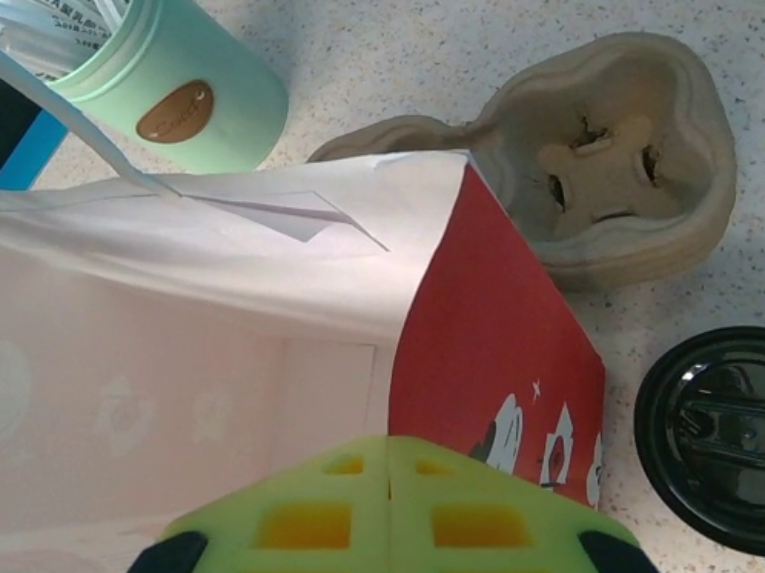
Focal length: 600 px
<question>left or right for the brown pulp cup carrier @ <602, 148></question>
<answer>Right, as far as I can tell.</answer>
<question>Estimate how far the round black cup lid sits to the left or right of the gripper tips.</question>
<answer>From here, 157 mm to the right.</answer>
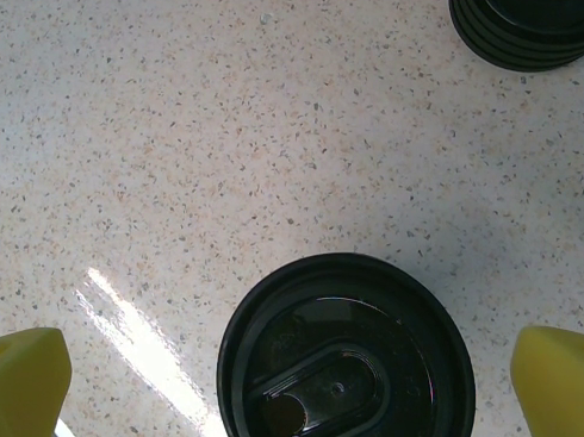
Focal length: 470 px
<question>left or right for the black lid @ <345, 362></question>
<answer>Right, as far as I can tell.</answer>
